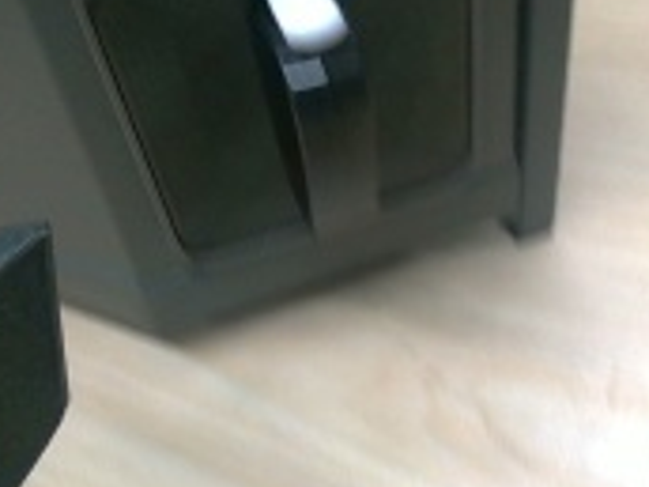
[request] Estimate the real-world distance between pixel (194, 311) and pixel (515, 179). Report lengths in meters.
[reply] Around 0.071 meters.
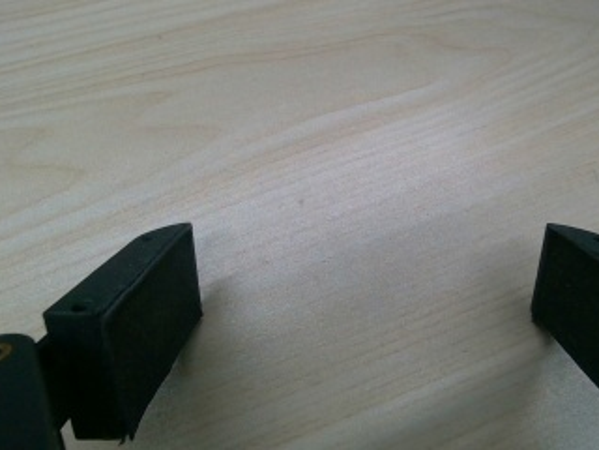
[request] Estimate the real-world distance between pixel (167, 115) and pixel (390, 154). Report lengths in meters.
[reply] Around 0.093 meters.
